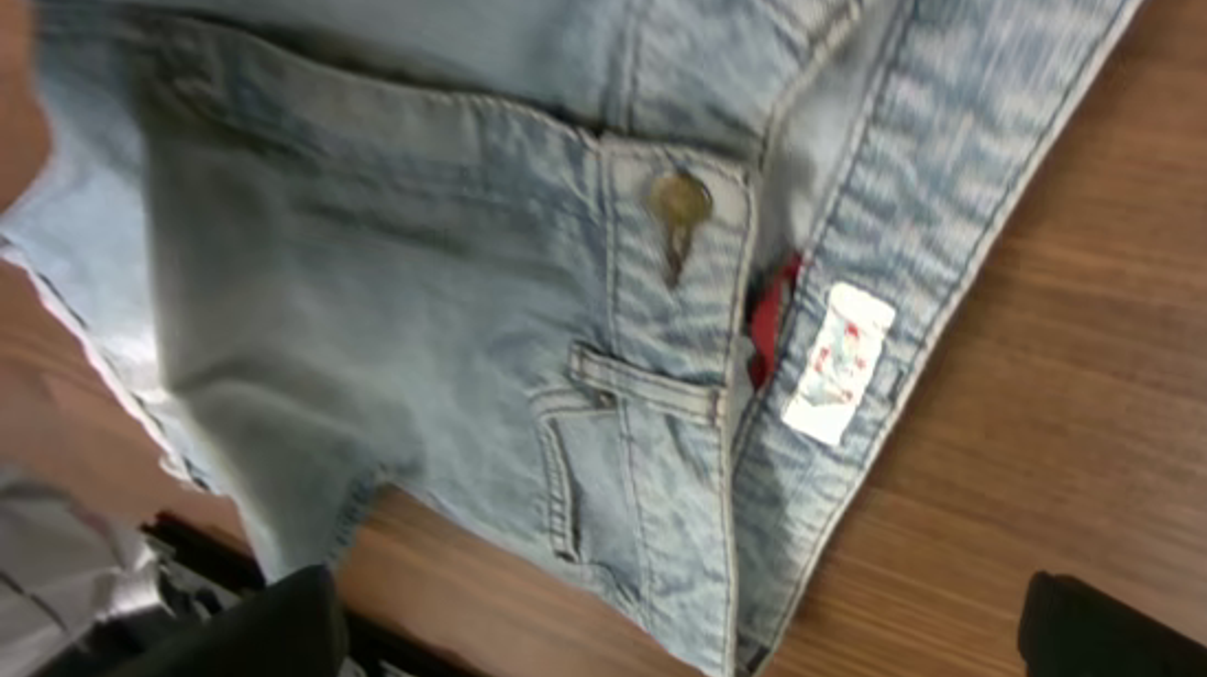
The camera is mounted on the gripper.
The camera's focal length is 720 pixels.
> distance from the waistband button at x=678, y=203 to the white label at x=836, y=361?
2.5 inches
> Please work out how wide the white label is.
0.7 inches
